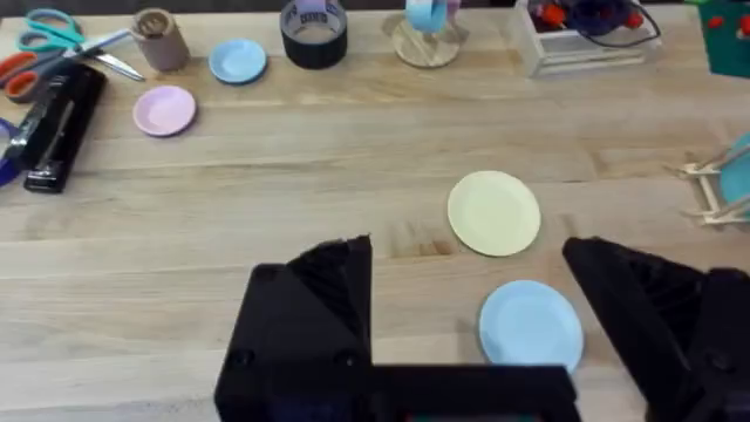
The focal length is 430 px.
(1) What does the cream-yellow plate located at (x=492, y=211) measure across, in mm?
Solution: 118 millimeters.
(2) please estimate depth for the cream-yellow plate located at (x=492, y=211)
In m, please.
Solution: 0.53 meters.
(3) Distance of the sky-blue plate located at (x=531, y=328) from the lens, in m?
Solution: 0.48 meters.
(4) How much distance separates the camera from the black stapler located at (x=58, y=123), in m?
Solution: 0.52 meters.
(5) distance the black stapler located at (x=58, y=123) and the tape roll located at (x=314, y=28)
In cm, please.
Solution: 36 centimeters.
